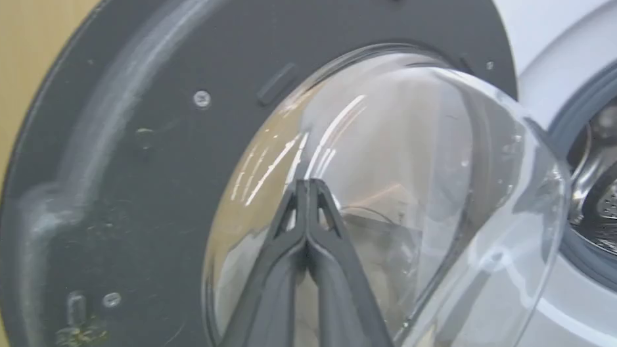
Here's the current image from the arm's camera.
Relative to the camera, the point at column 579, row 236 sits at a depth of 40.8 cm.
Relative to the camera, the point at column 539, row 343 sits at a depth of 46.2 cm.
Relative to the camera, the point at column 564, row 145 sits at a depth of 38.0 cm.
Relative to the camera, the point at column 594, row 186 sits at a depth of 39.8 cm.
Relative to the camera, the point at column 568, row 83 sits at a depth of 36.1 cm.
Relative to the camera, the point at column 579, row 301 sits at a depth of 42.8 cm.
